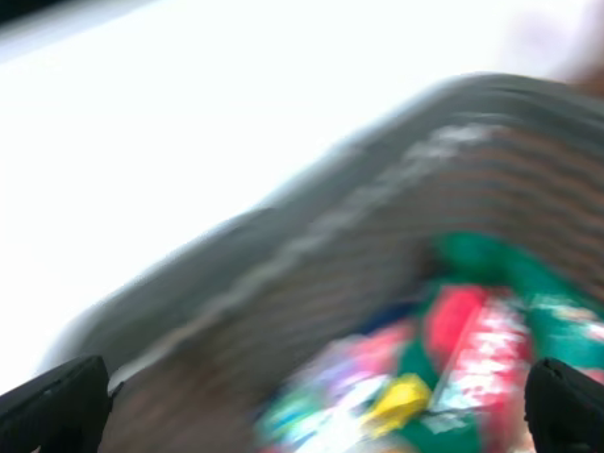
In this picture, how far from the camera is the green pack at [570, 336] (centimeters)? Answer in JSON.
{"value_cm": 29.7}
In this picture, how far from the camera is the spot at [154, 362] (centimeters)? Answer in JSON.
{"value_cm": 28.9}
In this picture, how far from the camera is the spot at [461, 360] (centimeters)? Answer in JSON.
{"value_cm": 33.5}
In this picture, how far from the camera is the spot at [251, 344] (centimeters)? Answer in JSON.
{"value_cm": 34.6}
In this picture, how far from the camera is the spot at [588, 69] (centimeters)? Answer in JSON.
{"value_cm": 83.6}
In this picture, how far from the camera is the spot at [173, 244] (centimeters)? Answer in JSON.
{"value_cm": 47.6}
